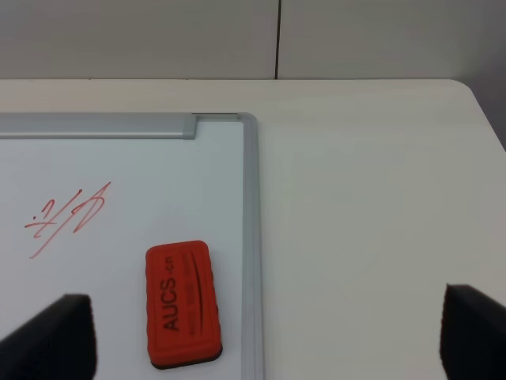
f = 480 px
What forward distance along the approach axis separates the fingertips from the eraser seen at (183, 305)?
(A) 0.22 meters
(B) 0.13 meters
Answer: (A)
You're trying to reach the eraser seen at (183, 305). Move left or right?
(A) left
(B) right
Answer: (A)
